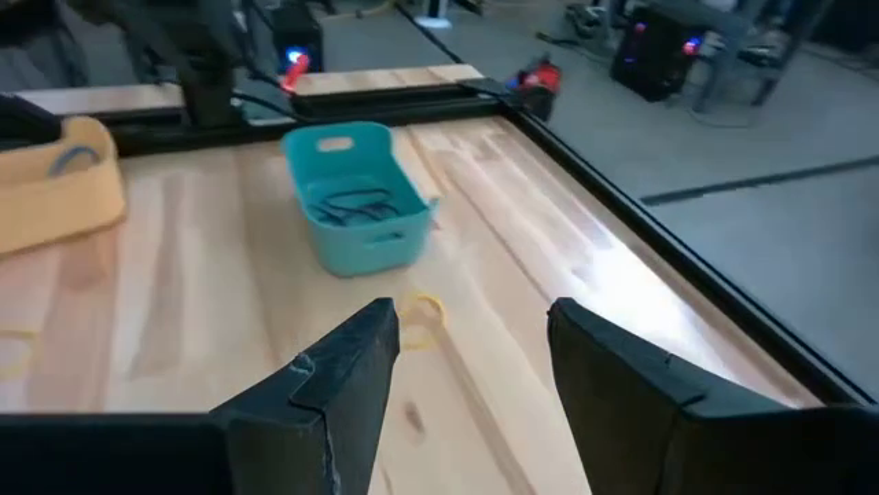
Euclidean distance, fingertips → the blue basket near (344, 164)? 36.7cm
Advance the TCP 60cm along its approach direction: would it remain short of the yellow basket near (56, 206)? True or false? false
Operator check: the yellow basket near (56, 206) left or right of TCP? left
